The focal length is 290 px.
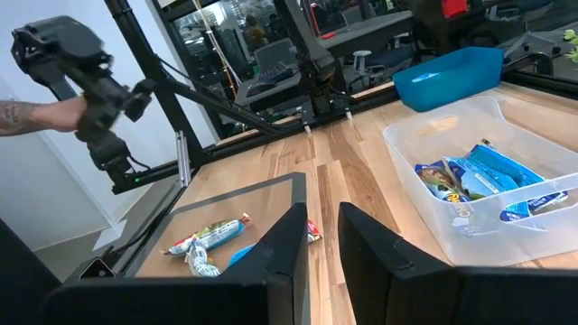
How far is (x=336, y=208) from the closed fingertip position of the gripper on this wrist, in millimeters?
313

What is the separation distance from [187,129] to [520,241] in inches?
28.80

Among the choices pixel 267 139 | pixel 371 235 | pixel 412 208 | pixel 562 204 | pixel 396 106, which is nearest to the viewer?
pixel 371 235

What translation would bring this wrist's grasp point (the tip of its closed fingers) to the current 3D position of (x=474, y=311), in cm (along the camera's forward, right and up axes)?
(-7.3, 1.2, 0.0)

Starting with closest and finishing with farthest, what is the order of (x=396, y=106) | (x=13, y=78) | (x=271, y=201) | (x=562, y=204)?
(x=562, y=204) → (x=271, y=201) → (x=396, y=106) → (x=13, y=78)

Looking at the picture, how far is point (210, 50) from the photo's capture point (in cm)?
354.4

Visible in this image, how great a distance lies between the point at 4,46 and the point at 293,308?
11.606 ft

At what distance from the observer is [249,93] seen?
117.4 cm

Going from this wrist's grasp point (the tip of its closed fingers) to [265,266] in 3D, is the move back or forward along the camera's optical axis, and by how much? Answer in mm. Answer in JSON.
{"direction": "back", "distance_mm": 49}

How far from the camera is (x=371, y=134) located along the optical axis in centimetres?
59.9

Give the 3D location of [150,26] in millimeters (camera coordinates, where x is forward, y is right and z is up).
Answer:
(3263, -1617, 1536)

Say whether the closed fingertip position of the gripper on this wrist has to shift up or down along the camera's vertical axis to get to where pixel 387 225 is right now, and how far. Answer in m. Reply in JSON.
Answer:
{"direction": "down", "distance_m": 0.055}

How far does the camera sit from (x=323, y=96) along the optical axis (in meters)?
0.72

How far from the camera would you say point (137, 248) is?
0.51 m

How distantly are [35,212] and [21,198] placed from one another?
0.580ft

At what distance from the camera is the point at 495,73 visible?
58.0cm

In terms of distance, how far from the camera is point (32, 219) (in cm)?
278.6

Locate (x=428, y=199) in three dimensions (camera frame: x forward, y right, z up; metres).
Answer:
(0.276, 0.127, -0.034)

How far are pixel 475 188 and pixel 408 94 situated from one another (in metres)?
0.38

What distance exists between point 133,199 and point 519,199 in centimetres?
357.7

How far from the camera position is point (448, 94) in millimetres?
594

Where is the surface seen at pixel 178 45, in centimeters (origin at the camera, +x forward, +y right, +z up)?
(349.9, -139.3, 141.6)

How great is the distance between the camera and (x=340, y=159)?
546 mm

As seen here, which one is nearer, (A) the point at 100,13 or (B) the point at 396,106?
(B) the point at 396,106

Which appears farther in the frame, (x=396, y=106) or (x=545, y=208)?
(x=396, y=106)

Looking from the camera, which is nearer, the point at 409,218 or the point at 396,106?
the point at 409,218

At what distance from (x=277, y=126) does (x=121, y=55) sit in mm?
3434
